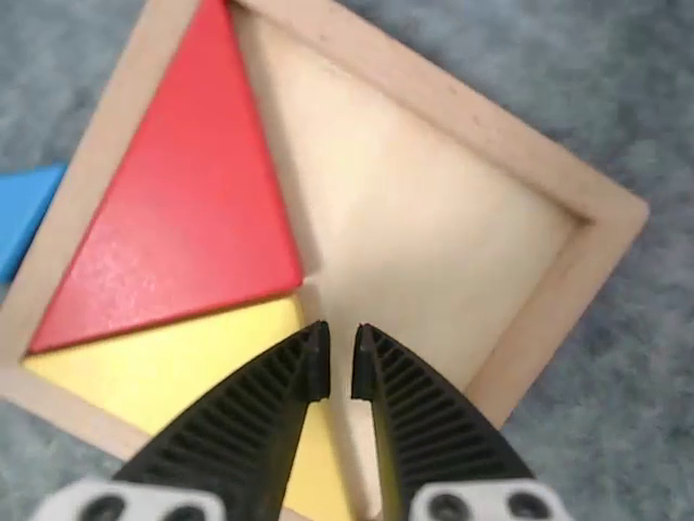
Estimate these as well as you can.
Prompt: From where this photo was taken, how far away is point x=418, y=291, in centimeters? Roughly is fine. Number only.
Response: 13

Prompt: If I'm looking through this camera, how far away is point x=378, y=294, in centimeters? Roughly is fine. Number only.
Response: 13

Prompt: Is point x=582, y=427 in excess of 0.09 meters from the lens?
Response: yep

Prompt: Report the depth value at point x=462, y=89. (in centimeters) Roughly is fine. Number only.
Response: 11

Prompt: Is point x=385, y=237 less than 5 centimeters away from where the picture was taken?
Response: nope

